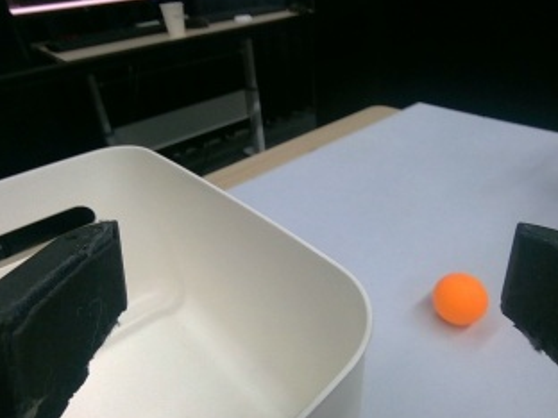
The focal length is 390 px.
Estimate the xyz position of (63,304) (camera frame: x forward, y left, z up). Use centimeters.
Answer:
(6.4, 3.6, -1.6)

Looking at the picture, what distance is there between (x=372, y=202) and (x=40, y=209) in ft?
1.159

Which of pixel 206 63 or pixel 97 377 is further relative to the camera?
pixel 206 63

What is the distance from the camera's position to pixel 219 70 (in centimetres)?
183.5

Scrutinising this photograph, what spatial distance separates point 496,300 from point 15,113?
1.514 meters

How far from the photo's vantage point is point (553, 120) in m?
0.774

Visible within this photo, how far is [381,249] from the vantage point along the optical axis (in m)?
0.409

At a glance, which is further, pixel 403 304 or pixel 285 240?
pixel 403 304

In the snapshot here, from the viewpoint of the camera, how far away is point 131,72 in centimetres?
162.4

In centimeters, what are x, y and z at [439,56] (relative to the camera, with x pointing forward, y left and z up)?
(96.0, -39.8, 38.0)

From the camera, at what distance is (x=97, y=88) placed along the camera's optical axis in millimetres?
1544

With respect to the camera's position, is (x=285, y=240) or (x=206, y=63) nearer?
(x=285, y=240)

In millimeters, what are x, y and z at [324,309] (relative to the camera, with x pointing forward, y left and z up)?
(184, -22, -48)

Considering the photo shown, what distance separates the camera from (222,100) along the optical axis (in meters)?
1.856

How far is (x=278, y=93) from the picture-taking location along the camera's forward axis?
7.180 feet

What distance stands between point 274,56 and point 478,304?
77.69 inches

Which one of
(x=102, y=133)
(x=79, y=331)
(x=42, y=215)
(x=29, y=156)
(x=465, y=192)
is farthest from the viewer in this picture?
(x=102, y=133)

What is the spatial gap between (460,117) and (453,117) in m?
0.012

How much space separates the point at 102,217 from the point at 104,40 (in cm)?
137.4

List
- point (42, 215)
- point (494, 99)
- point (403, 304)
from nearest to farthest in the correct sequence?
point (42, 215), point (403, 304), point (494, 99)

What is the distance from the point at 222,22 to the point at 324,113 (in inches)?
21.13

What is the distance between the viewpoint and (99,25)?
1.572m

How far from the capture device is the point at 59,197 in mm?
294
